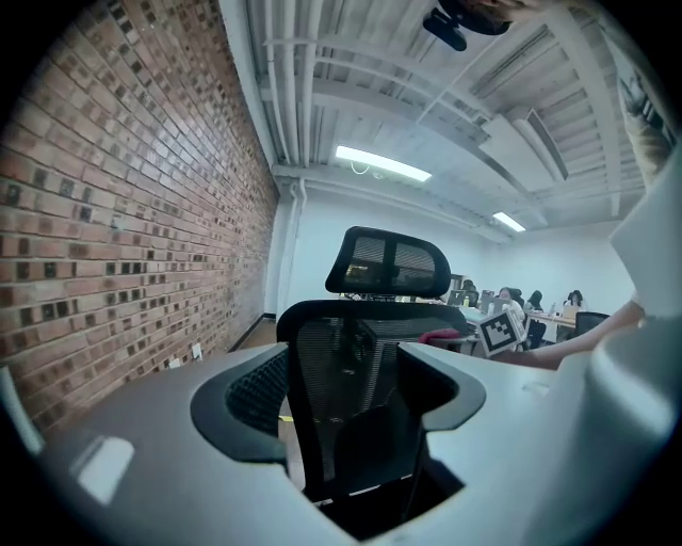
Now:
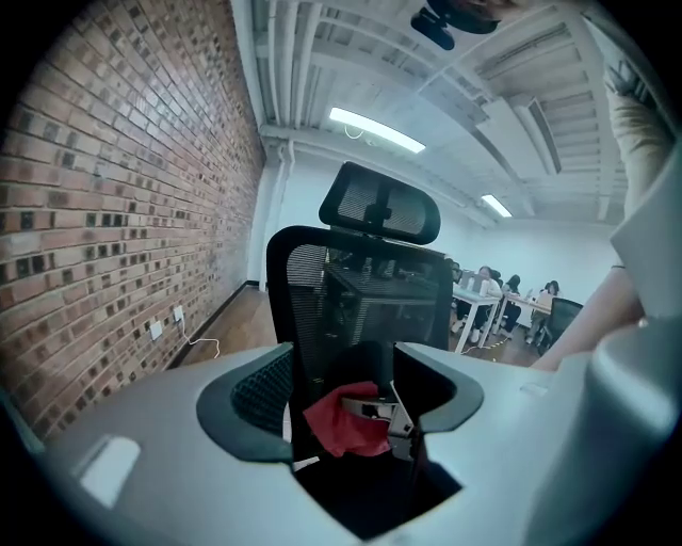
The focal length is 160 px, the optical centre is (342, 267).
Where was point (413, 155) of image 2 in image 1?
[420, 183]
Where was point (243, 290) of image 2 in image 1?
[260, 323]
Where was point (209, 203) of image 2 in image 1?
[225, 244]
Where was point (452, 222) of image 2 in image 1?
[466, 243]
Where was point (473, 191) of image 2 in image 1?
[484, 210]
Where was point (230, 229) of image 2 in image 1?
[247, 266]
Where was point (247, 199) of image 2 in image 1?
[263, 236]
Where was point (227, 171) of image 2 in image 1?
[242, 212]
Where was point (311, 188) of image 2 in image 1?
[324, 221]
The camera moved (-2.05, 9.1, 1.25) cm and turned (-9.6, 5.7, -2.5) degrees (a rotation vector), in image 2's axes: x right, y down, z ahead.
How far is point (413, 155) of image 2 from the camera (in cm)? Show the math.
Match in image 1: (420, 183)
Lens distortion: too large to triangulate
Estimated depth ≈ 252.3 cm
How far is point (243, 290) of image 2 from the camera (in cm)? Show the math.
Match in image 1: (260, 323)
Lens distortion: too large to triangulate
Estimated depth ≈ 237.6 cm
